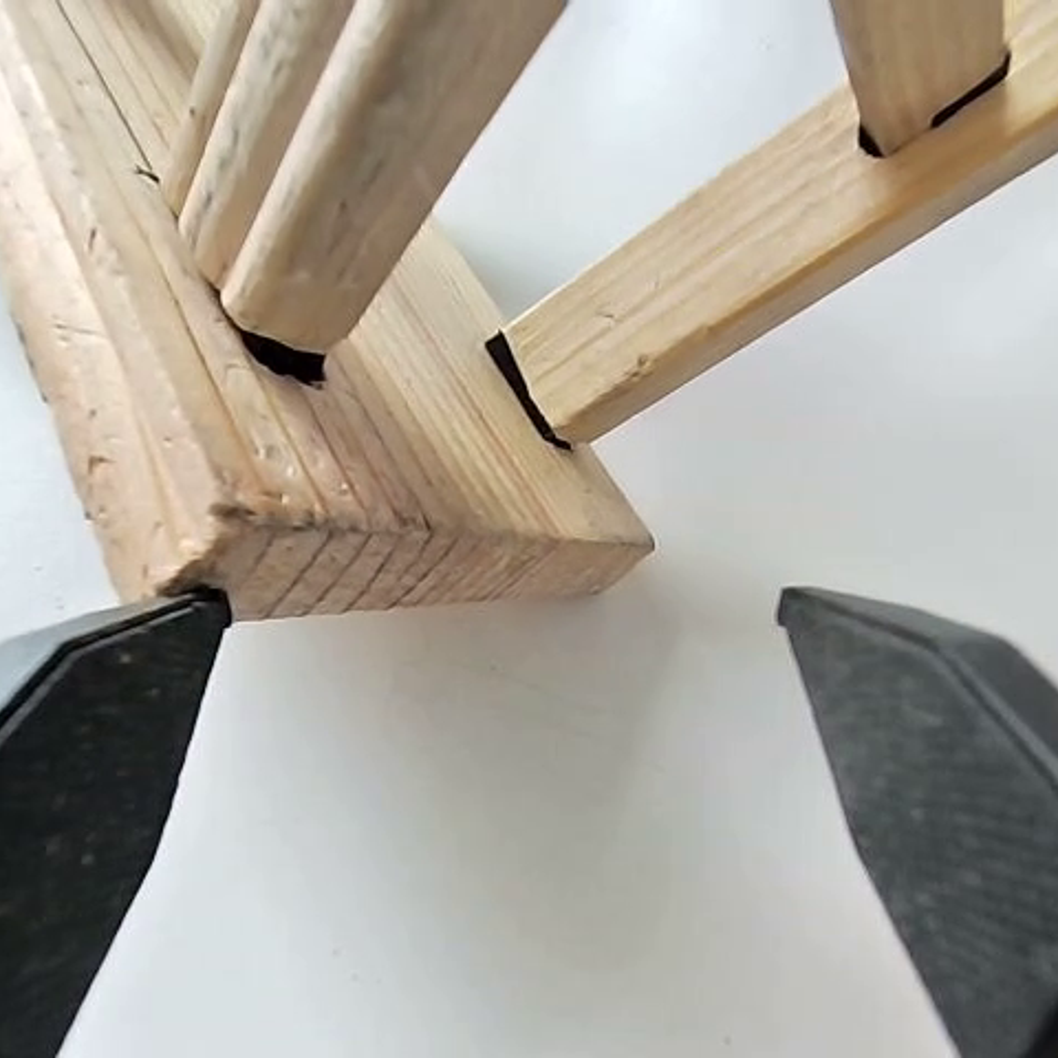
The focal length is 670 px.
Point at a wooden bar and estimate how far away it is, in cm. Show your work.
Pixel: (807, 210)
Endpoints: (827, 101), (911, 238)
Span in the image = √((911 - 827)² + (238 - 101)²) = 161 px
Real span ≈ 3.2 cm
Depth = focal length · real span / span in the image = 670 · 3.2 / 161 = 13.3 cm
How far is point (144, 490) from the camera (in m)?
0.084
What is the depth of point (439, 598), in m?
0.136
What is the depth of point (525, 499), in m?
0.139
